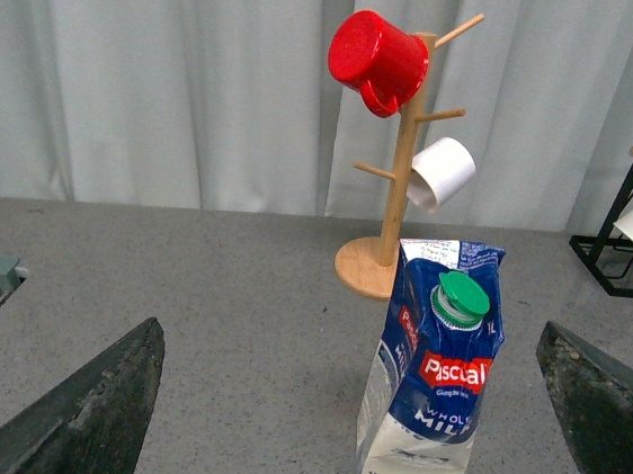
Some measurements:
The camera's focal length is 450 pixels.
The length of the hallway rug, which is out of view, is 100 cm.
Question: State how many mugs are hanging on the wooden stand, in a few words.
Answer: Two mugs.

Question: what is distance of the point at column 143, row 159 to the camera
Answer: 0.664 metres.

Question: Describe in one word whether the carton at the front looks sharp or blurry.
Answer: Sharp

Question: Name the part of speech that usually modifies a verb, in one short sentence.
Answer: An adverb usually modifies a verb.

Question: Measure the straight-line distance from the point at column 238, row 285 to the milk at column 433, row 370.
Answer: 0.342 metres.

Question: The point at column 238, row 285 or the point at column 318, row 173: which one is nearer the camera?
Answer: The point at column 238, row 285.

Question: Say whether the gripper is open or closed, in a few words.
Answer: The gripper is open.

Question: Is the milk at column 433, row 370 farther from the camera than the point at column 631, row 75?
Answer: No.

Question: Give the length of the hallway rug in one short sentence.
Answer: The hallway rug is 100 cm long.

